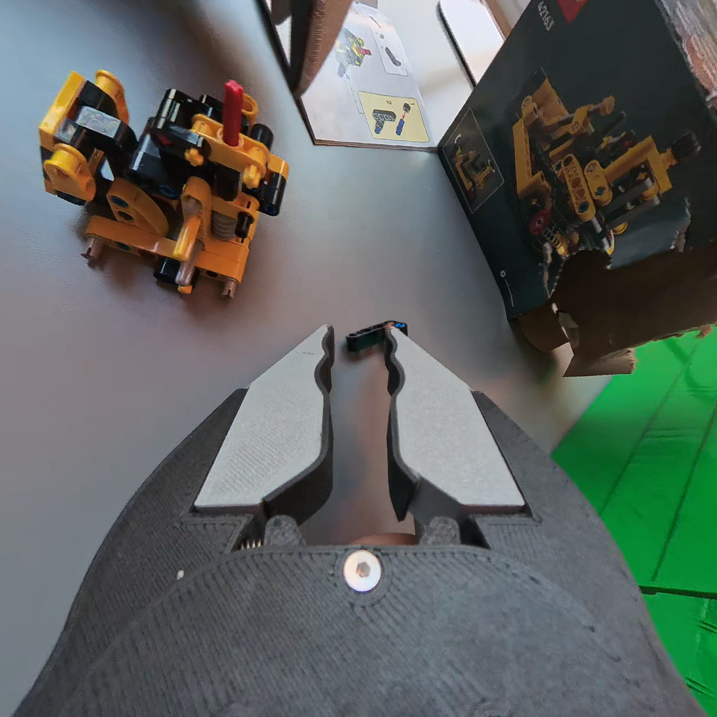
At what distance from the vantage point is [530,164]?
0.574 feet

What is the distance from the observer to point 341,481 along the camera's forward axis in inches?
5.55

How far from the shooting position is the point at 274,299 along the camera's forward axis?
0.486 ft

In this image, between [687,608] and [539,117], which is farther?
[687,608]

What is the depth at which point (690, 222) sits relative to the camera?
124 millimetres

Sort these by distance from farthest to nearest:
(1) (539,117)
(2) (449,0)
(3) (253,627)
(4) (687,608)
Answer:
(2) (449,0), (4) (687,608), (1) (539,117), (3) (253,627)

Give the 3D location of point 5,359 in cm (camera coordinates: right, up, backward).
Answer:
(-11.6, -0.1, -10.2)

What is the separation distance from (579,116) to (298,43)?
13.9 cm

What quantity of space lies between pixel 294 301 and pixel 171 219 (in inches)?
2.32

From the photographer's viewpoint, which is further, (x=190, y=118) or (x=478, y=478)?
(x=190, y=118)

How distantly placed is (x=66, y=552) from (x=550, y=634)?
5.21 inches

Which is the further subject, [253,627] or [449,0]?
[449,0]

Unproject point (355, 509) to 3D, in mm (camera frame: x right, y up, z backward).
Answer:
(-1, -69, -141)

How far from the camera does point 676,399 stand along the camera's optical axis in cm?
18.1

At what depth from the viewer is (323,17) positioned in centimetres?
8.7

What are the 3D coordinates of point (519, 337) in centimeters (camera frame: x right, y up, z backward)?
(11.6, 1.4, -22.2)

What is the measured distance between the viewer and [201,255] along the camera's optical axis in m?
0.124

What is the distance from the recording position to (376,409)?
158mm

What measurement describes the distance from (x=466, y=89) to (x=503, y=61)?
4.97 inches

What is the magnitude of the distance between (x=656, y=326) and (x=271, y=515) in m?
0.194

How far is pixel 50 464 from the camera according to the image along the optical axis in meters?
0.101

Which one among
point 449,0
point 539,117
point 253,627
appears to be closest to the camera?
point 253,627

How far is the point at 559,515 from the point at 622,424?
6.95 inches
